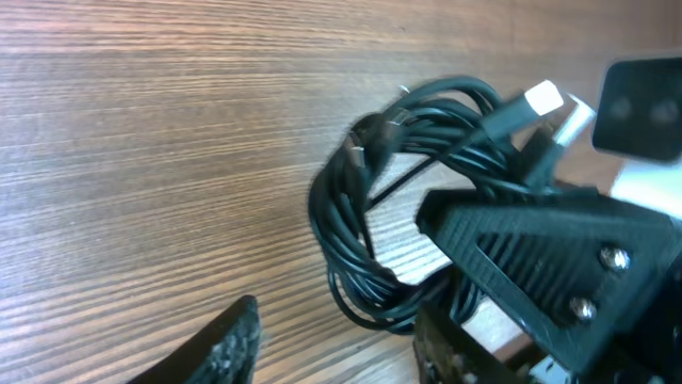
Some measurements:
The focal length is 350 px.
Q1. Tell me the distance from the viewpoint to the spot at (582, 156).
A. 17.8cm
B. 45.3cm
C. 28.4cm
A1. B. 45.3cm

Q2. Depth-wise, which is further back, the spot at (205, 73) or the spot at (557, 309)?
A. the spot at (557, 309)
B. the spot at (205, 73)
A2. B. the spot at (205, 73)

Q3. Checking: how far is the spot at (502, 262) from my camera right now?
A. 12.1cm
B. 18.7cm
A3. A. 12.1cm

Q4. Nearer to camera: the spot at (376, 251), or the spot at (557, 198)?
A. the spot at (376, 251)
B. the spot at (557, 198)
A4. B. the spot at (557, 198)

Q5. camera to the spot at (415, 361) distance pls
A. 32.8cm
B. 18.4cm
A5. A. 32.8cm

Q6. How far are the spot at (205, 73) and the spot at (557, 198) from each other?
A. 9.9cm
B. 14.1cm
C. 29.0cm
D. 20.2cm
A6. D. 20.2cm

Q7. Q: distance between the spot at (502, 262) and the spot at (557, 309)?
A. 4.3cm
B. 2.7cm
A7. B. 2.7cm

